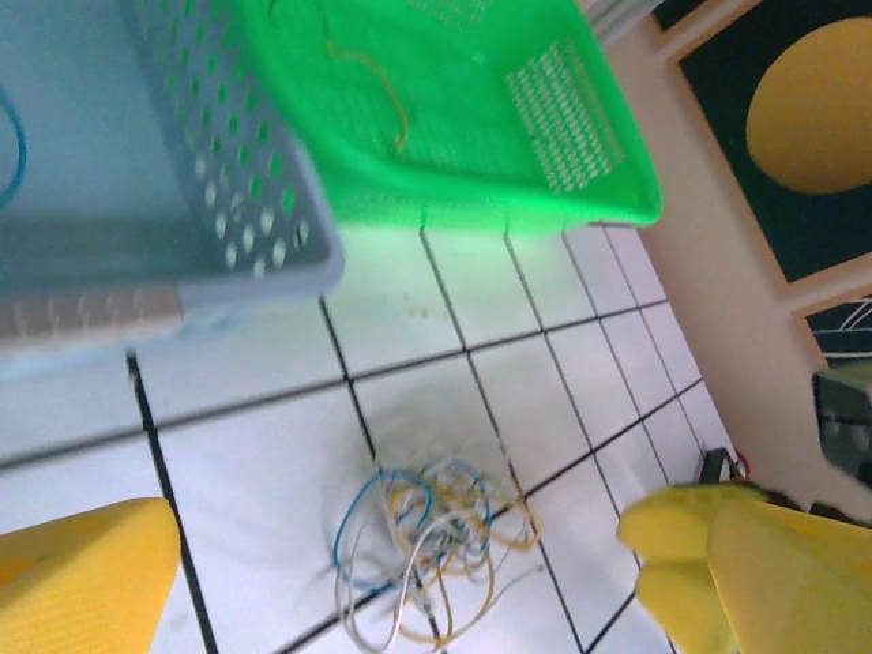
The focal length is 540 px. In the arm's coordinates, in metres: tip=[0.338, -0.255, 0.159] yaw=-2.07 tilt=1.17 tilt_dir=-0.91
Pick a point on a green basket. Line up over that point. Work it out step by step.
Green basket: pixel (440, 112)
Going straight down, the gripper lands at: (147, 587)
Error right in the image: about 0.128 m
Error up in the image: about 0.356 m
Image right, in the arm's axes = (cos(yaw), sin(yaw)) = (cos(-2.07), sin(-2.07)) = (-0.479, -0.878)
Image up, in the arm's axes = (-sin(yaw), cos(yaw)) = (0.878, -0.479)
Move = error right * image right + error up * image up = 0.128 * (-0.479, -0.878) + 0.356 * (0.878, -0.479) = (0.251, -0.283) m
Goal = tip + move = (0.338, -0.255) + (0.251, -0.283) = (0.589, -0.538) m
Length of the move = sqrt(0.251^2 + (-0.283)^2) = 0.378 m
Lined up already (within 0.02 m)? 0.378 >= 0.02, so no
